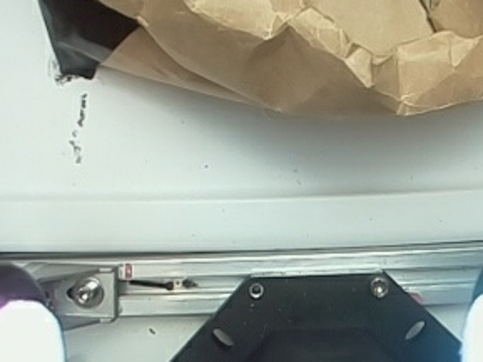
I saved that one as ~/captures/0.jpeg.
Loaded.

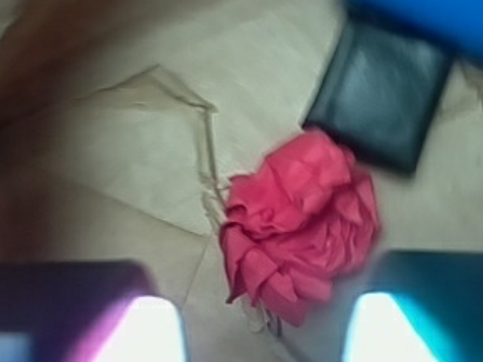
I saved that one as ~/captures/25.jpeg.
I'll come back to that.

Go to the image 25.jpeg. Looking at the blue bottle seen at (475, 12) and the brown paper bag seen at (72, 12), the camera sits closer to the blue bottle.
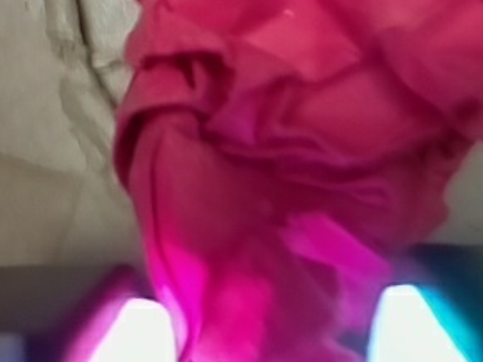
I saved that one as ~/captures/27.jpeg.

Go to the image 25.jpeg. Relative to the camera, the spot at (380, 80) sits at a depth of 0.185 metres.
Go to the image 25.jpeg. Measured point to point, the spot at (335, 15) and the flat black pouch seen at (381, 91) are 0.041 metres apart.
